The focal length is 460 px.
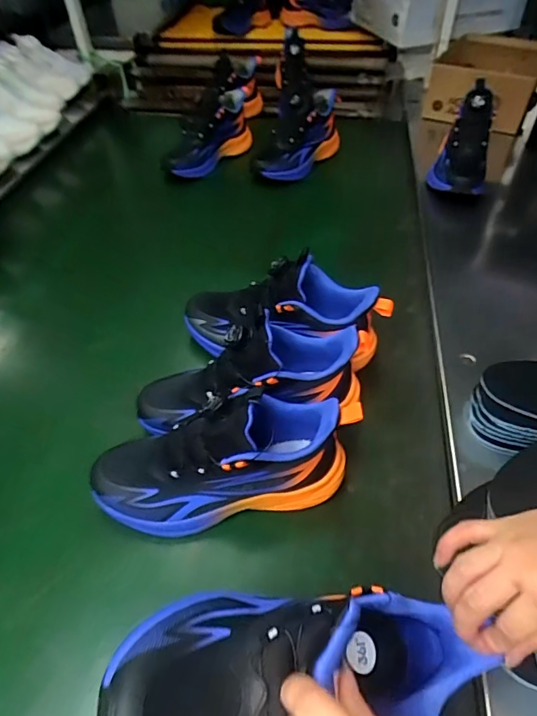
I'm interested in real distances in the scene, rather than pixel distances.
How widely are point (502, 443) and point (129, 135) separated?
140.7cm

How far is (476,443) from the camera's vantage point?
0.489m

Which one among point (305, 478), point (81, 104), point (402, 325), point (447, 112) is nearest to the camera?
point (305, 478)

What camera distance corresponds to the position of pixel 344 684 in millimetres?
235

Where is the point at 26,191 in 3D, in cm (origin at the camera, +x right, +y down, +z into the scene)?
(-55.4, -38.1, 104.5)

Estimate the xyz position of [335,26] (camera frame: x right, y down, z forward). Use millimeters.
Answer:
(240, -1189, 1636)

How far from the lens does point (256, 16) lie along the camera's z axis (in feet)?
5.757

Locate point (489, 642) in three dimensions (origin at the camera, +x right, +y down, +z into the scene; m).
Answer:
(0.145, 0.187, 0.300)

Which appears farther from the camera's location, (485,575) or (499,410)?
(499,410)

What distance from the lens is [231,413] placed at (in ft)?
1.281

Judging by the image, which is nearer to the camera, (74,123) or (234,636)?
(234,636)

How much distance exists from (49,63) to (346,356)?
1473mm

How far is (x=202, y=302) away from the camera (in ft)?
1.950

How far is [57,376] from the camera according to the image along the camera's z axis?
2.013 feet

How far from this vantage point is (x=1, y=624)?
0.408 meters

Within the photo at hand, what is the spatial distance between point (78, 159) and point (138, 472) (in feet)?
3.661

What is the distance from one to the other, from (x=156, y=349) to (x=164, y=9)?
204.2 centimetres

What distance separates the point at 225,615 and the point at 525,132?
1181mm

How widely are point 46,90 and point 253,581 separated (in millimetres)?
1375

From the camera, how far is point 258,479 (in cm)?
41.1

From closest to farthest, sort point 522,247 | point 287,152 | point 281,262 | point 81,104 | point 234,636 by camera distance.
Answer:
point 234,636 → point 281,262 → point 287,152 → point 522,247 → point 81,104

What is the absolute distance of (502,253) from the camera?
1.217 metres
